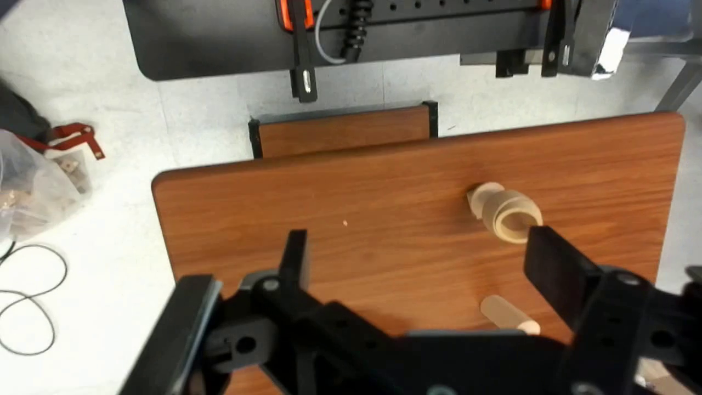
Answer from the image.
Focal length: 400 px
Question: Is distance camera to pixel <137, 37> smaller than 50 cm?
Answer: Yes.

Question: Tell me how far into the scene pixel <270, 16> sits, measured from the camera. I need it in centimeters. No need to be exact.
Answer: 40 cm or so.

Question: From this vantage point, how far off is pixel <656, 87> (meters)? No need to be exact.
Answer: Close to 1.33 m.

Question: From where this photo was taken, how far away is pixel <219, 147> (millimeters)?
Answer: I'd estimate 1185 mm.

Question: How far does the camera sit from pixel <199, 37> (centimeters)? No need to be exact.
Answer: Roughly 39 cm.

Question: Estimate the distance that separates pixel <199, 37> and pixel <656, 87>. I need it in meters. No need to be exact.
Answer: approx 1.51 m

